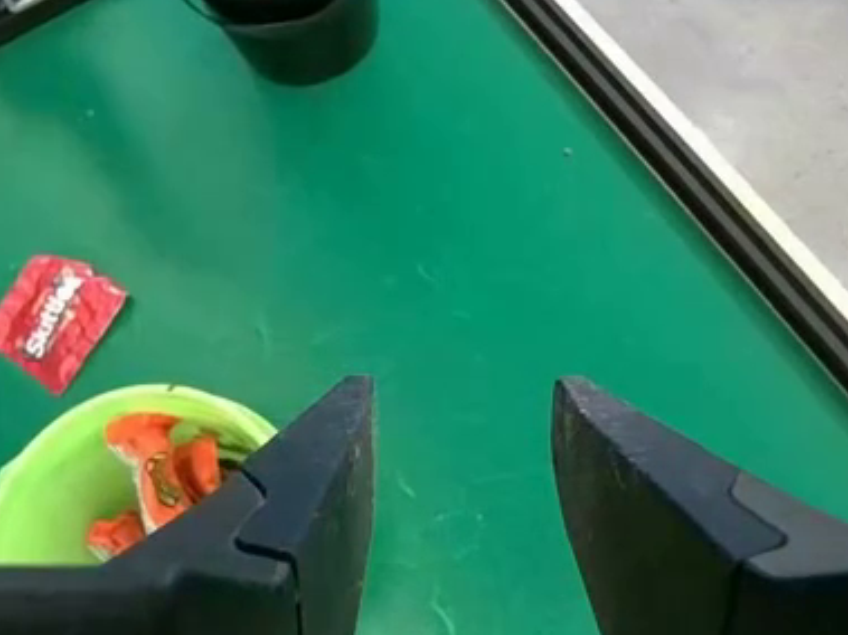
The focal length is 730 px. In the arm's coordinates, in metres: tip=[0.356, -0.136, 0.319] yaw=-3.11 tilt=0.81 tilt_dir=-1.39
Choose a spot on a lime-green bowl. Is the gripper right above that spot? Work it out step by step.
Lime-green bowl: pixel (66, 481)
Going straight down, the gripper lands at: (519, 578)
Gap right in the image: about -0.219 m
Gap up in the image: about 0.039 m
Image right, in the arm's axes = (cos(yaw), sin(yaw)) = (cos(-3.11), sin(-3.11)) = (-1.000, -0.032)
Image up, in the arm's axes = (-sin(yaw), cos(yaw)) = (0.032, -1.000)
Move = gap right * image right + gap up * image up = -0.219 * (-1.000, -0.032) + 0.039 * (0.032, -1.000) = (0.220, -0.032) m
Goal = tip + move = (0.356, -0.136) + (0.220, -0.032) = (0.576, -0.168) m
Distance to move = sqrt(0.220^2 + (-0.032)^2) = 0.222 m
Lined up (within 0.02 m)? 0.222 >= 0.02, so no
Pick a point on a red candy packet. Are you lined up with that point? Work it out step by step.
Red candy packet: pixel (50, 320)
Going straight down, the gripper lands at: (519, 578)
Gap right in the image: about -0.297 m
Gap up in the image: about 0.158 m
Image right, in the arm's axes = (cos(yaw), sin(yaw)) = (cos(-3.11), sin(-3.11)) = (-1.000, -0.032)
Image up, in the arm's axes = (-sin(yaw), cos(yaw)) = (0.032, -1.000)
Move = gap right * image right + gap up * image up = -0.297 * (-1.000, -0.032) + 0.158 * (0.032, -1.000) = (0.302, -0.148) m
Goal = tip + move = (0.356, -0.136) + (0.302, -0.148) = (0.658, -0.284) m
Distance to move = sqrt(0.302^2 + (-0.148)^2) = 0.336 m
Lined up (within 0.02 m)? 0.336 >= 0.02, so no
